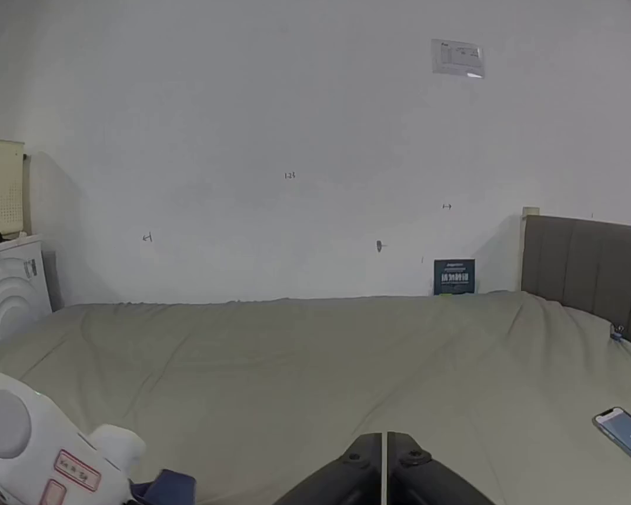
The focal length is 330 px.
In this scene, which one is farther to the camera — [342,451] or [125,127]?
[125,127]

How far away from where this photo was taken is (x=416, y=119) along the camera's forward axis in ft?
3.934

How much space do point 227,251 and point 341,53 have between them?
90.1cm

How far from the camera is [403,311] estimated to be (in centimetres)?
98.2

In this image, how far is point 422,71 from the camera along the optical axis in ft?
3.840

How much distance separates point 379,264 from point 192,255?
2.496 ft

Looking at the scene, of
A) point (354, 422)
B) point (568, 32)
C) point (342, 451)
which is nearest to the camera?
point (342, 451)

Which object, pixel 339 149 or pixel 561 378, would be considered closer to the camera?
pixel 561 378

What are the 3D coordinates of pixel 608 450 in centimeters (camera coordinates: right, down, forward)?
(40.3, 27.4, 28.2)

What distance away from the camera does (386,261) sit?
128.2 cm

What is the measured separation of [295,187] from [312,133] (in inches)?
8.56

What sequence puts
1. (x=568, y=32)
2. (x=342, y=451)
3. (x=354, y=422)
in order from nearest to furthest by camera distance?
(x=342, y=451)
(x=354, y=422)
(x=568, y=32)

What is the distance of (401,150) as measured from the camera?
1.221 metres

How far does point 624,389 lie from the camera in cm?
38.6

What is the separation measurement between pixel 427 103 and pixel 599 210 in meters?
0.939

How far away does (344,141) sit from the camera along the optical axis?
48.72 inches

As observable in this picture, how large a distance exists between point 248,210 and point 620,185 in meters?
1.699

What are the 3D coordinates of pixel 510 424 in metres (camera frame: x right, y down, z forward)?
(0.289, 0.260, 0.398)

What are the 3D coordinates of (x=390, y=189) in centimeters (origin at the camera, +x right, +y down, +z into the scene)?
(27.8, -24.5, 124.5)

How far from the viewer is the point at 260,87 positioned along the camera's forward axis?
1239mm

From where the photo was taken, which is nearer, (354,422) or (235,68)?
(354,422)

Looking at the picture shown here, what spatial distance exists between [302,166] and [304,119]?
18.6 cm

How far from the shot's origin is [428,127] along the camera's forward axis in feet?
3.933
